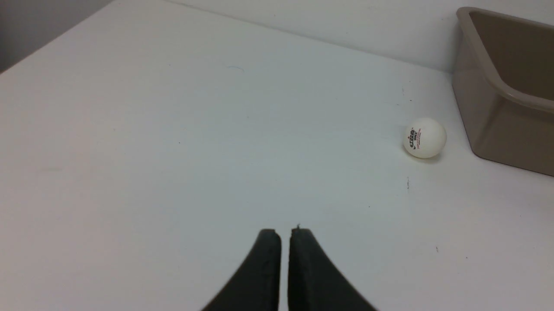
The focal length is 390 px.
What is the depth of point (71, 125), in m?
0.333
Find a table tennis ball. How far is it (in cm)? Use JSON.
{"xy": [426, 133], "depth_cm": 36.9}
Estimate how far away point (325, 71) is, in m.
0.487
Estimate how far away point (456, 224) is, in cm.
33.1
